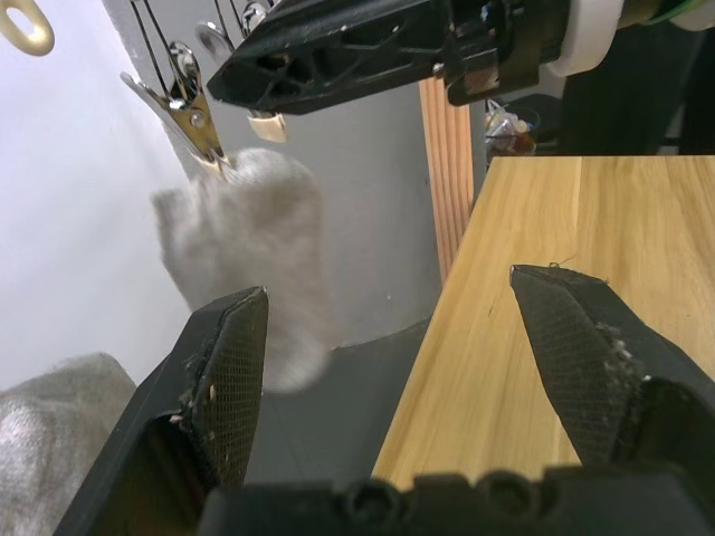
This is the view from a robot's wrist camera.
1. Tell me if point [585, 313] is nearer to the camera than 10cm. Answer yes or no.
yes
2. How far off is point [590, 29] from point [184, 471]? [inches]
5.4in
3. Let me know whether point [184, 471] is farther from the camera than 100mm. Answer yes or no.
no
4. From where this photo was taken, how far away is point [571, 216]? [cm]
50.6cm
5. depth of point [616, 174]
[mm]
552mm
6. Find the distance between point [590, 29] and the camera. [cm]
11.8cm
